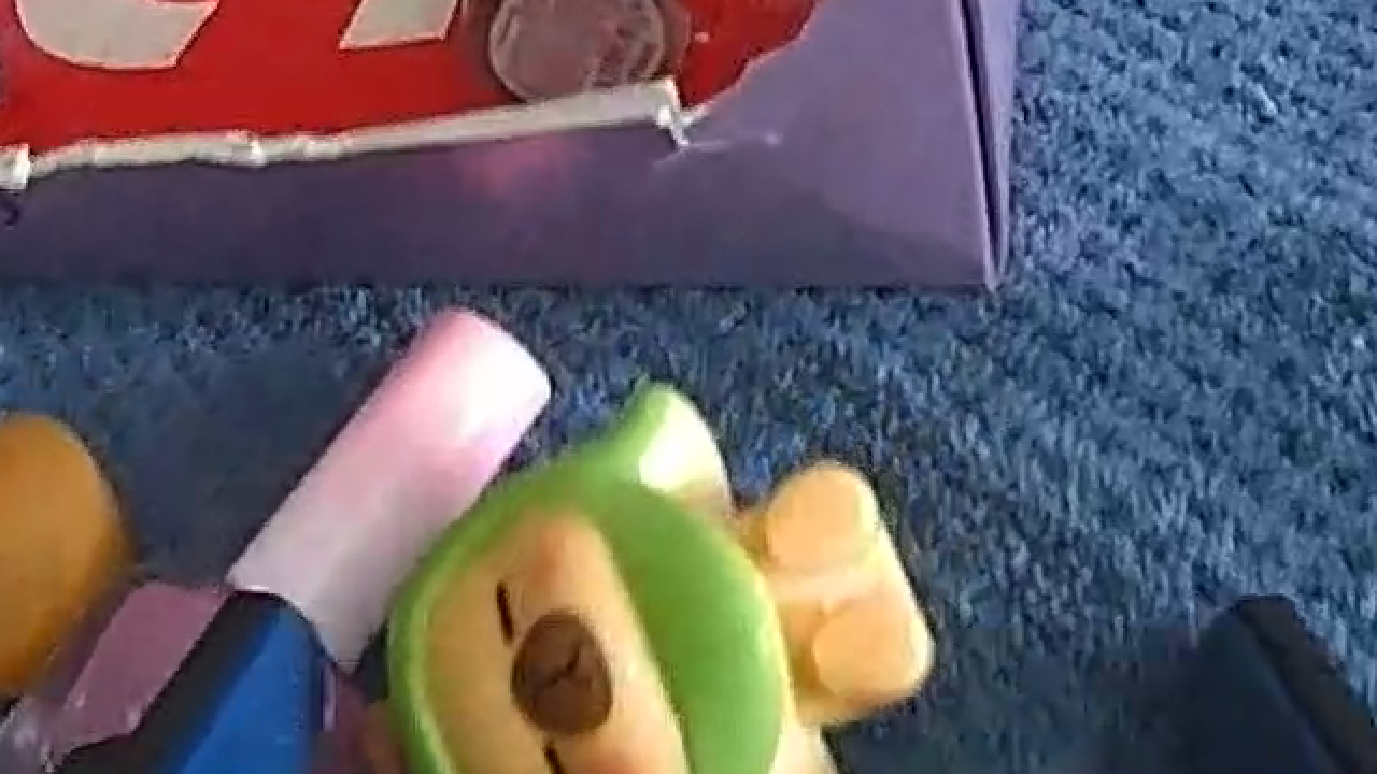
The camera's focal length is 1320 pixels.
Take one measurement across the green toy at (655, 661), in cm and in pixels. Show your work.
Physical span ≈ 3.9 cm
Opposite edges: (416, 573), (832, 727)
Span in pixels = √((832 − 416)² + (727 − 573)²) = 444 px
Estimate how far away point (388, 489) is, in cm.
13.9
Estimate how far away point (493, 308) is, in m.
0.169
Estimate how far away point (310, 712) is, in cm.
11.1
